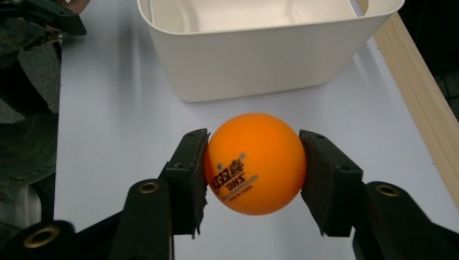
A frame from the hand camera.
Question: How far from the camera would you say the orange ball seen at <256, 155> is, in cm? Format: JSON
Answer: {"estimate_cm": 7.9}

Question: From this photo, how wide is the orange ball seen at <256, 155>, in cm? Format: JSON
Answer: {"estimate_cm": 3.7}

